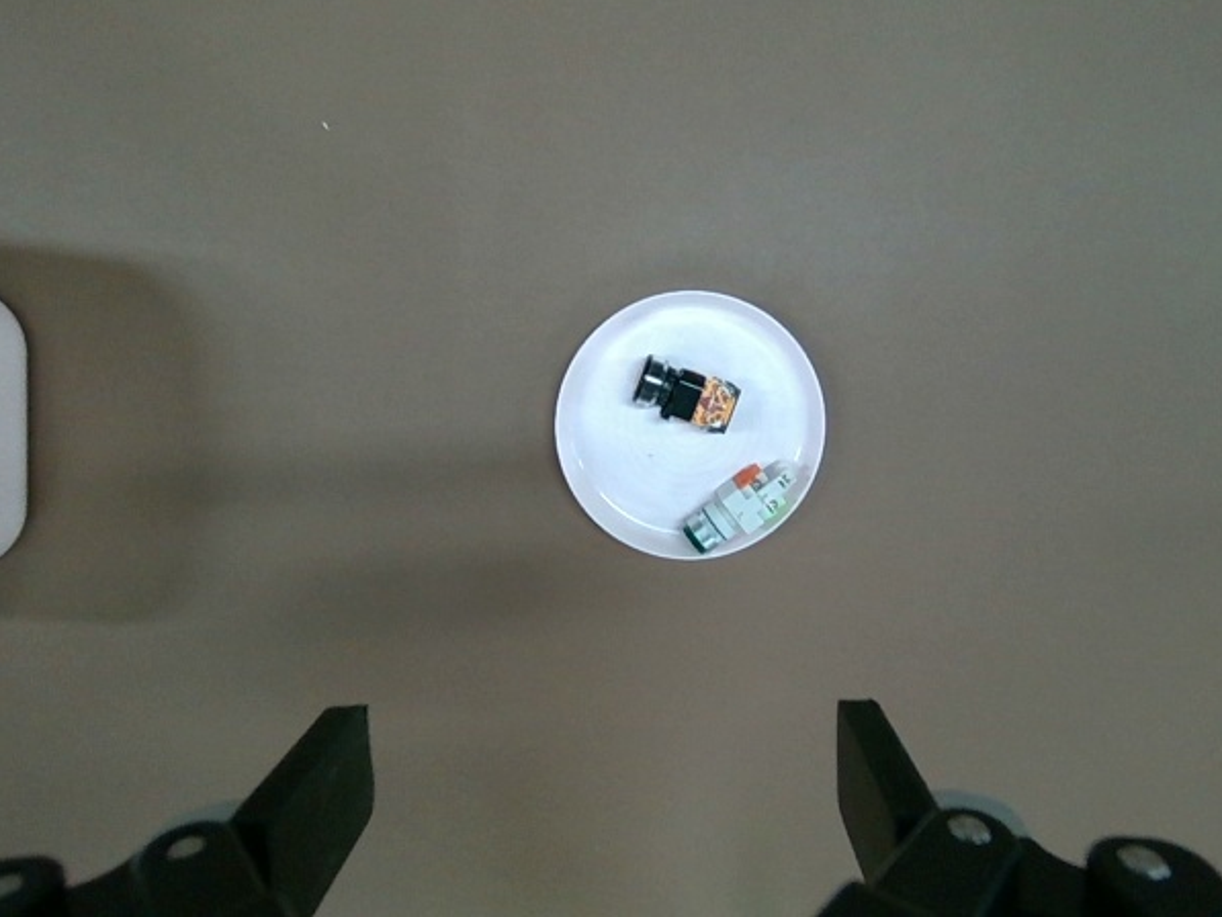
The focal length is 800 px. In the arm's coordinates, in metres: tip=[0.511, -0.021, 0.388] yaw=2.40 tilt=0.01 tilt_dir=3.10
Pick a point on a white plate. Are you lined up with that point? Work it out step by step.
White plate: at (639, 467)
Where the gripper would land: (631, 452)
Error right in the image ≈ 0.005 m
Error up in the image ≈ -0.010 m
Image right, in the arm's axes = (cos(yaw), sin(yaw)) = (cos(2.40), sin(2.40)) = (-0.737, 0.675)
Image up, in the arm's axes = (-sin(yaw), cos(yaw)) = (-0.675, -0.737)
Move = error right · image right + error up · image up = 0.005 · (-0.737, 0.675) + (-0.010) · (-0.675, -0.737) = (0.003, 0.011) m
Target = tip + move = (0.511, -0.021) + (0.003, 0.011) = (0.514, -0.010) m
Distance to move = √(0.003² + 0.011²) = 0.011 m
Lined up (within 0.02 m)? 0.011 < 0.02, so yes
